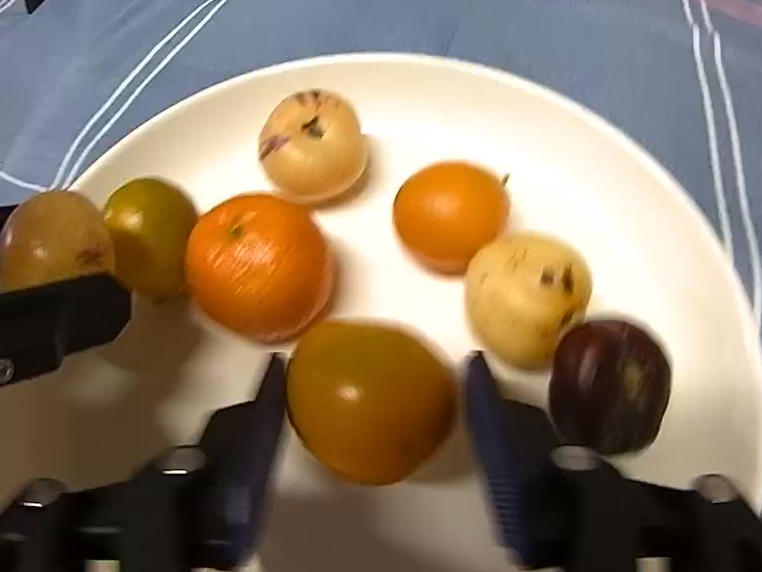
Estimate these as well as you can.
Give your best guess for how wide the tan round fruit located at <311, 137> is.

1.5 inches.

From this vantage point, how far off is the dark fruit located at <610, 374>?

4.6 inches.

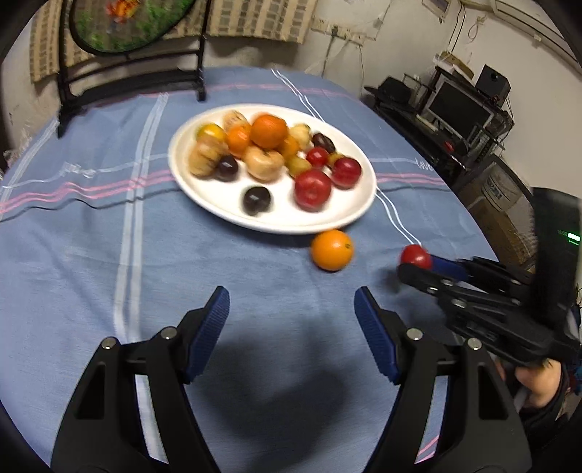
Give your best guess for how wide the fruit located at <332, 247> is.

1.5 inches.

From this vantage point, how far off is the black stand located at <176, 79>?

14.3 inches.

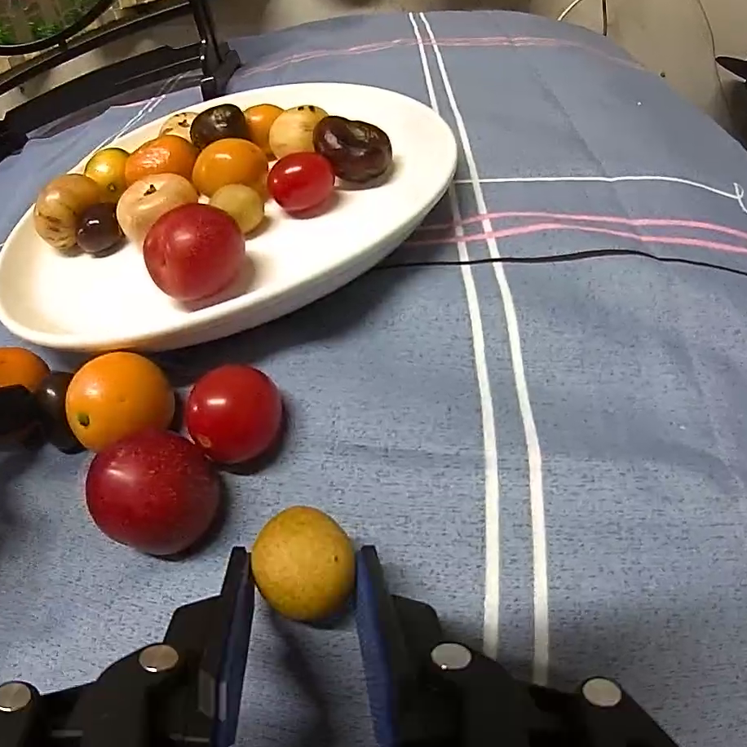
Give your best guess for how wide the green-yellow round fruit located at <302, 559> is.

0.9 inches.

From this vantage point, how far off is the green-yellow round fruit located at <302, 559>?

4.2 inches.

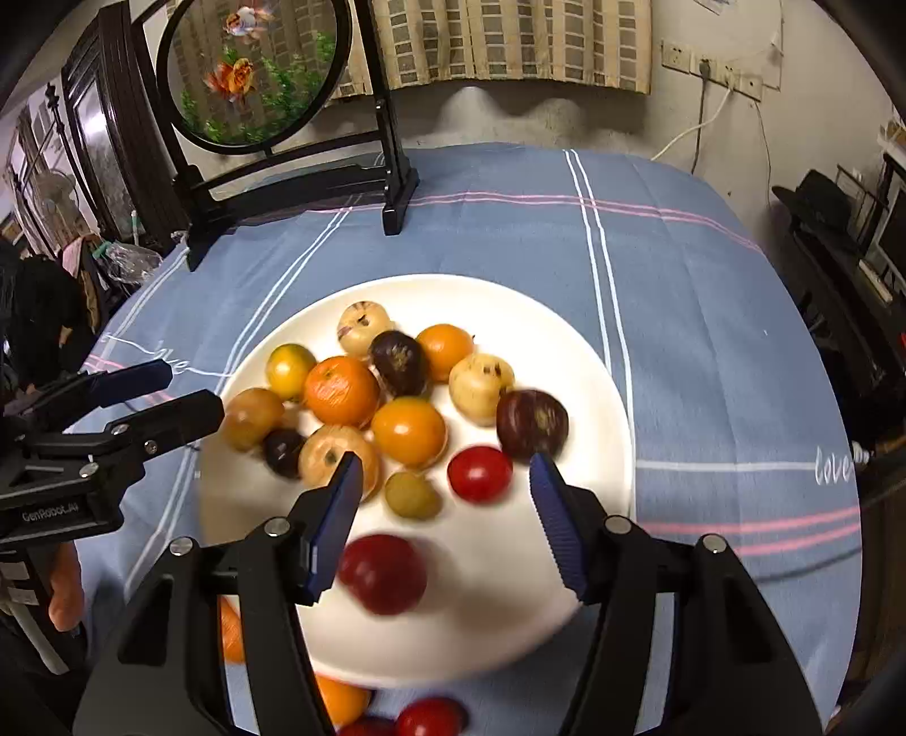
From this vantage point, how far off is the tan round fruit located at <479, 379>?

7.2 inches.

